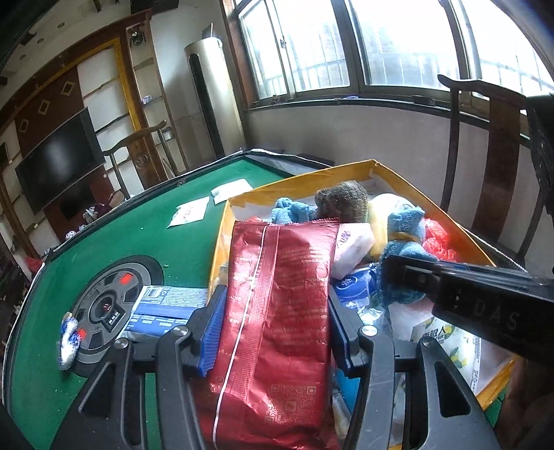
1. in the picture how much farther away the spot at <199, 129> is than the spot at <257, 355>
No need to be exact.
Around 78 in
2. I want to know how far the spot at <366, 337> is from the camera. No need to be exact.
Around 3 in
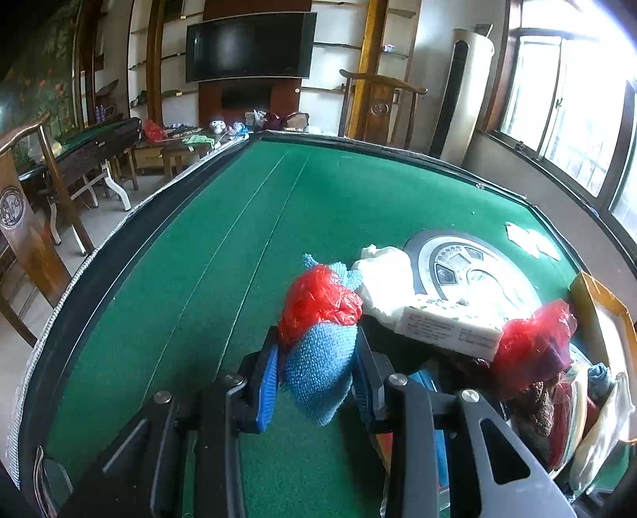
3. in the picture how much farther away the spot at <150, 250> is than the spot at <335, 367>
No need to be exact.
Around 5 in
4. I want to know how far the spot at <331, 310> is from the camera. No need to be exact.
Around 3 in
